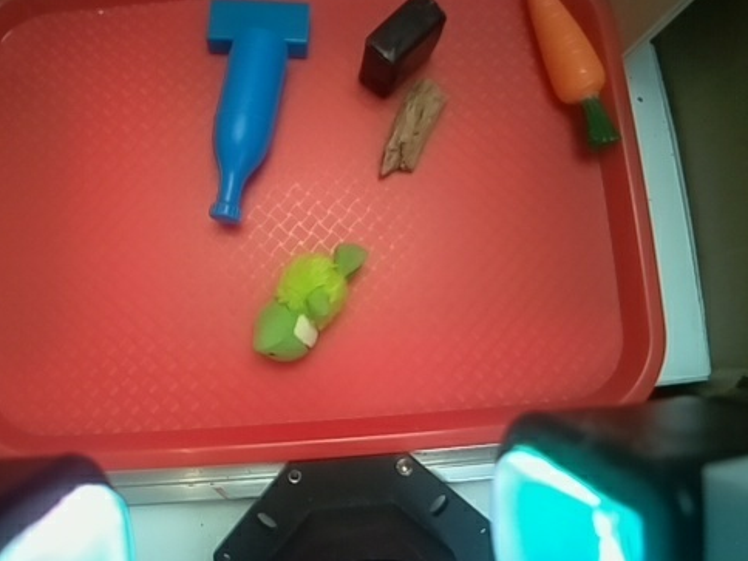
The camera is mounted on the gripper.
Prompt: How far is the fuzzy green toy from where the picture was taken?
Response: Around 262 mm.

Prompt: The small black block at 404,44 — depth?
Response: Around 265 mm.

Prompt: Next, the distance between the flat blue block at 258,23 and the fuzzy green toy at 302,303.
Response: Around 170 mm.

